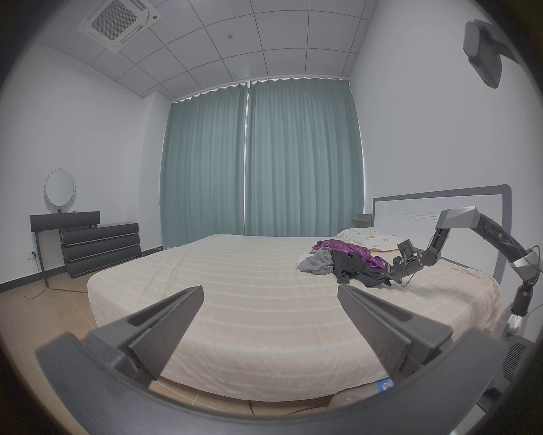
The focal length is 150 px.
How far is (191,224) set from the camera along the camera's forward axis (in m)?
2.163

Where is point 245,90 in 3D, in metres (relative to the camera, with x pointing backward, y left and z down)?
(-1.927, 0.414, -2.085)

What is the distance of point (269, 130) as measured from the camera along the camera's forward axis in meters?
1.918

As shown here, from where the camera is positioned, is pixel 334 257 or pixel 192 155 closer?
pixel 334 257

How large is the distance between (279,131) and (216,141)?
0.967 metres

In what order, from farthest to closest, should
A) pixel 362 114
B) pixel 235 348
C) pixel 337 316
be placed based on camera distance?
1. pixel 362 114
2. pixel 337 316
3. pixel 235 348

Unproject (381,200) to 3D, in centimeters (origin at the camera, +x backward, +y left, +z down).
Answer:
(-134.3, -119.5, -18.2)

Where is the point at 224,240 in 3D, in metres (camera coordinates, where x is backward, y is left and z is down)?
(-1.435, 0.475, 0.232)

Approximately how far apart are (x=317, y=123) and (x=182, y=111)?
2.411 m

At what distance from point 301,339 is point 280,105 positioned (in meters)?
2.535

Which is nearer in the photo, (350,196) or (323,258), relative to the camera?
(323,258)

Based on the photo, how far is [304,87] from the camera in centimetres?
180.8

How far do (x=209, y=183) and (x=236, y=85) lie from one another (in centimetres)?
177.9

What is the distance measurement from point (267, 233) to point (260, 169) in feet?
2.881

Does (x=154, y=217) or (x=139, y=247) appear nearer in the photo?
(x=139, y=247)

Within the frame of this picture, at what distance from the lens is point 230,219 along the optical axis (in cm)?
205.6

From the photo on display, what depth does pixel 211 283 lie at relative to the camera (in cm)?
58.9

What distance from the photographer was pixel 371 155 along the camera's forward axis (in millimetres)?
1535

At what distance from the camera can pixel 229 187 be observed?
2.034 metres

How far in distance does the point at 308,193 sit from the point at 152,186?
2.535 metres

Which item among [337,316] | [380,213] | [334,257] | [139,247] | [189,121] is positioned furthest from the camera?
[189,121]

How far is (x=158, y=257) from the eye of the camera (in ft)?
2.720

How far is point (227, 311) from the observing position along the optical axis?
41.2cm
